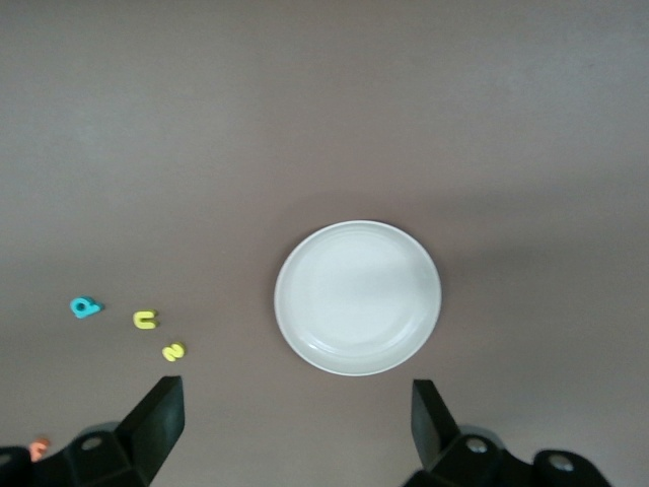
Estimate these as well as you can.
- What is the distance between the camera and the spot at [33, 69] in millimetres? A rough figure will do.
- 422 mm
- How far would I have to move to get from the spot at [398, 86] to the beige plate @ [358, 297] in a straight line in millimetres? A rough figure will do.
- 251 mm
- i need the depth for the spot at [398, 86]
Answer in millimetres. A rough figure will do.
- 436 mm
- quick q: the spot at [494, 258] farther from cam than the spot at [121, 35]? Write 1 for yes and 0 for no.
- 1
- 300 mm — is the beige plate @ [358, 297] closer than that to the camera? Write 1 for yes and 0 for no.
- 0
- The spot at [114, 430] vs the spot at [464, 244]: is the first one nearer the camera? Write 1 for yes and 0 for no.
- 1
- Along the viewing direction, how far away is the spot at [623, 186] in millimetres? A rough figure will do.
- 468 mm
